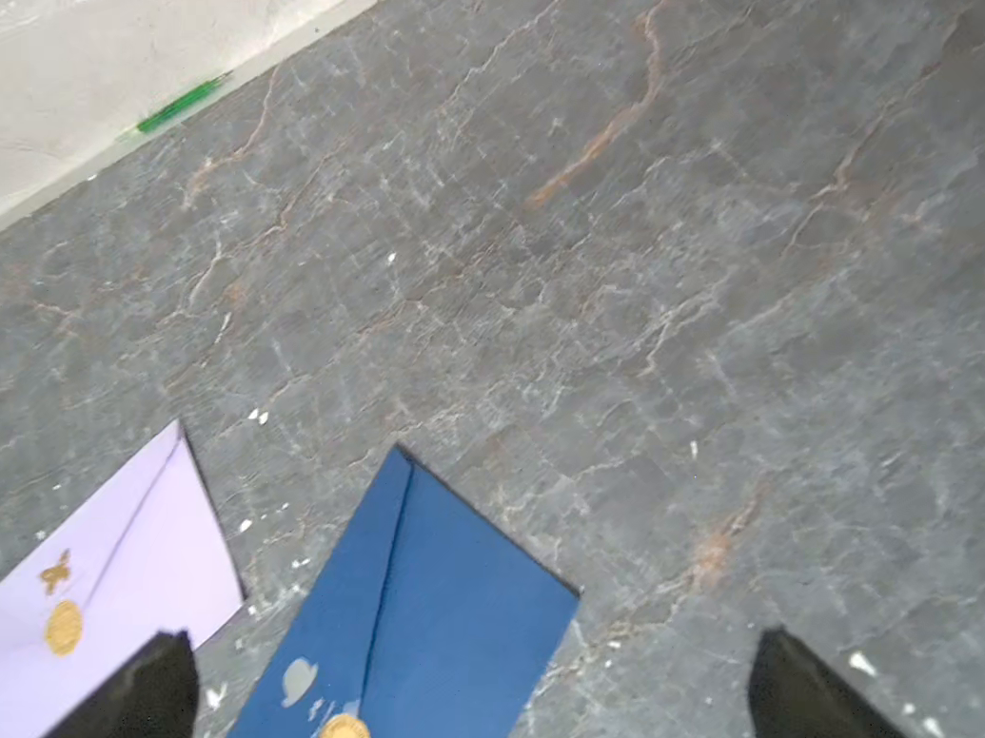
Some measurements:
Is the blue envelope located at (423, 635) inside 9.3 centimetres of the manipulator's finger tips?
no
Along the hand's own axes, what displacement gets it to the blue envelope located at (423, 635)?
left: 2.7 centimetres, down: 16.0 centimetres, forward: 12.6 centimetres
